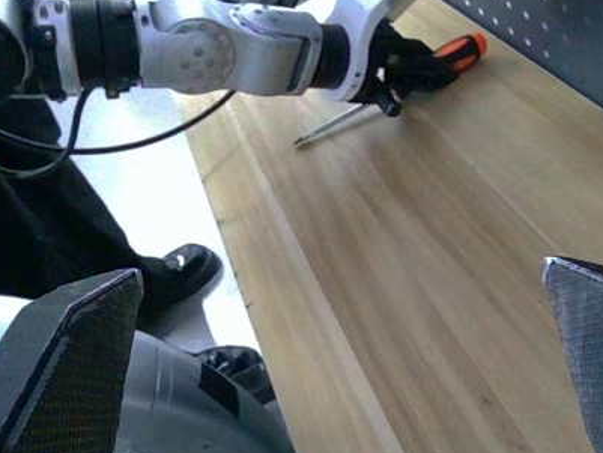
Prompt: What is the true 3D distance from the spot at pixel column 493, row 94 to the spot at pixel column 118, row 349?
Response: around 44.8 cm

Prompt: Find the distance between the spot at pixel column 441, row 386 and the camera.
Response: around 32.3 cm

Prompt: Which is the more distant of the spot at pixel column 199, row 295 and the spot at pixel column 557, row 270?
Response: the spot at pixel column 199, row 295

Prompt: Tell me how far it is between the spot at pixel column 557, row 270 and the spot at pixel column 441, row 386.
Response: around 23.9 cm

